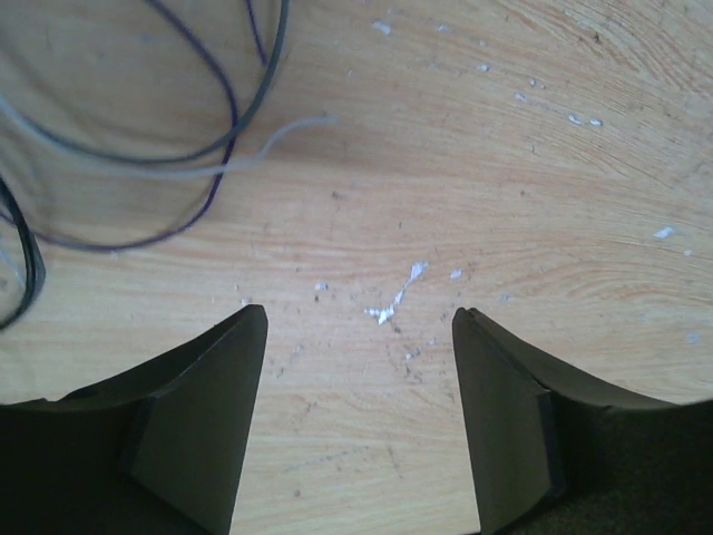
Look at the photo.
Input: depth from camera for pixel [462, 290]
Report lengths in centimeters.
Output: 23.9 centimeters
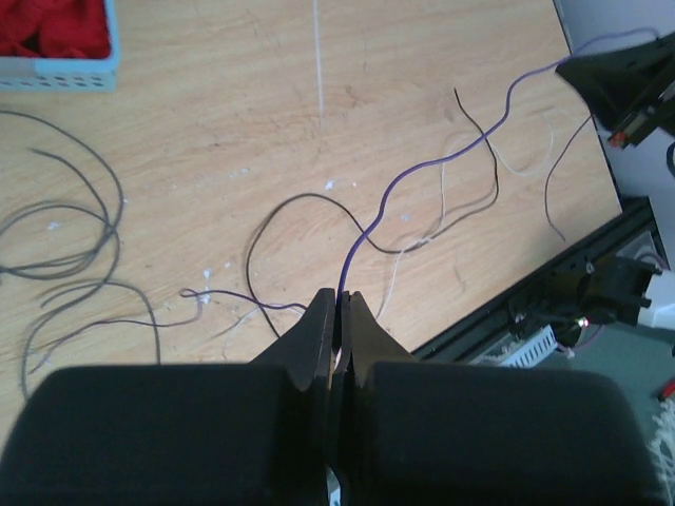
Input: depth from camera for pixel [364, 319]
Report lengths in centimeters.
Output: 11.0 centimeters
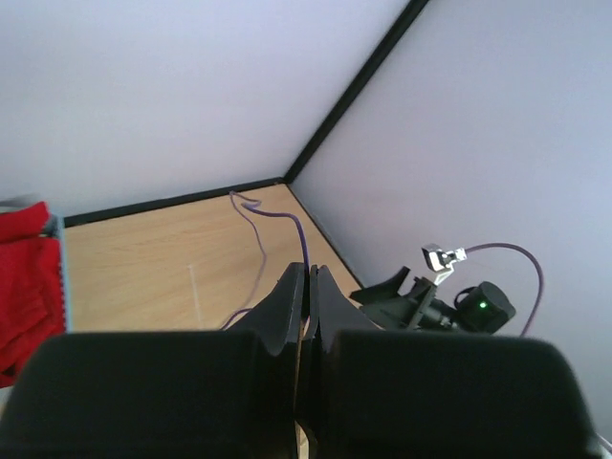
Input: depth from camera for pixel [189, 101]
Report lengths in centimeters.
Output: 69.6 centimeters
